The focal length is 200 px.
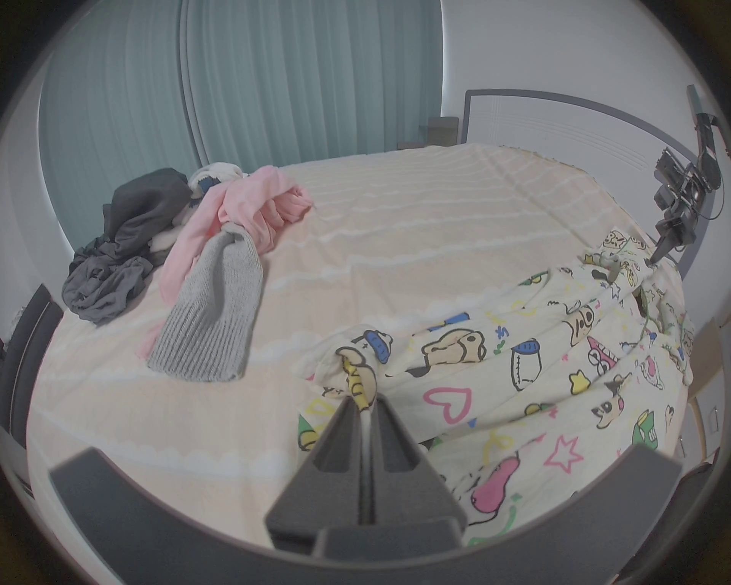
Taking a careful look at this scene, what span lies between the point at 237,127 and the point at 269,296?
1396 millimetres

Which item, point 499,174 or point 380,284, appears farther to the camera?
point 499,174

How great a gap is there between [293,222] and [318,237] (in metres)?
0.079

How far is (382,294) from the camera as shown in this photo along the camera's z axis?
0.171 meters

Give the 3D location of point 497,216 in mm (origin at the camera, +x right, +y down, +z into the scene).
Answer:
(237, -136, 296)

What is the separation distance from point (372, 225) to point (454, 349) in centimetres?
21.9

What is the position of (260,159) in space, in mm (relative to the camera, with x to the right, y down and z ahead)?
(-672, -863, 1038)

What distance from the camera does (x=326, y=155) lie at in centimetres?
117.8

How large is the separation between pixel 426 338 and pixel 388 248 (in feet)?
0.458

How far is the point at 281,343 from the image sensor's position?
0.462 ft

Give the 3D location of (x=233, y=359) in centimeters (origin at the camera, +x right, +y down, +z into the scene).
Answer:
(-9.7, 5.0, 12.5)

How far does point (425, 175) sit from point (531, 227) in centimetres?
35.9

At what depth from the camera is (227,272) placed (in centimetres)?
18.3

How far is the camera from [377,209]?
12.53 inches

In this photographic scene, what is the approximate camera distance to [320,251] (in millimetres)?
227

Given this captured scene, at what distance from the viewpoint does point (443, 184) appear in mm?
443

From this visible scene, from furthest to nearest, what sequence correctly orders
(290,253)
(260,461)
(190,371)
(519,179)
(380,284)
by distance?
(519,179), (290,253), (380,284), (190,371), (260,461)

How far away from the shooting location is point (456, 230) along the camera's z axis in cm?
25.3

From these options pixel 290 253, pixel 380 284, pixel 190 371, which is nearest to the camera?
pixel 190 371

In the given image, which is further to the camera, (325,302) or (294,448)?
(325,302)

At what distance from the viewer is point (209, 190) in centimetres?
22.3

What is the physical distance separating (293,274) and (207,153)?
1413 millimetres
